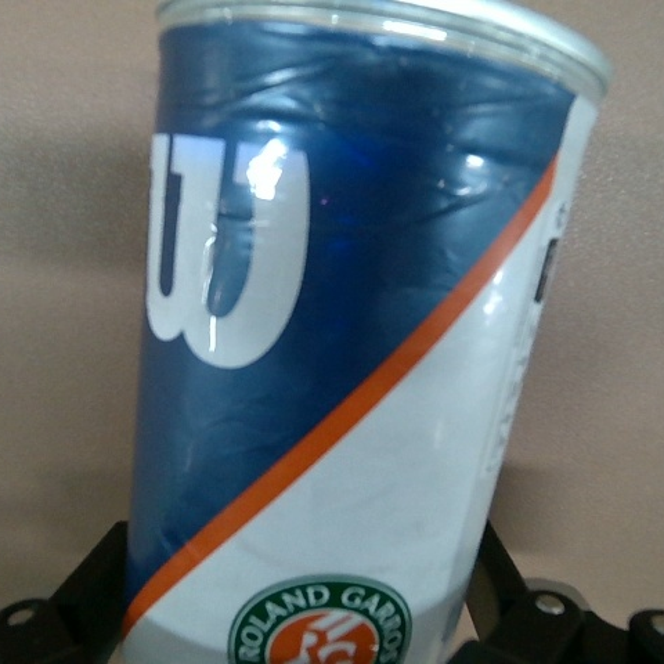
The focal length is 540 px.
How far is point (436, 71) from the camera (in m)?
0.074
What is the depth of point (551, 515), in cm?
16.0
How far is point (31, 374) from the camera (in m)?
0.154
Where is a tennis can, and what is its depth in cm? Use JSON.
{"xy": [349, 347], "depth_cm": 8.3}
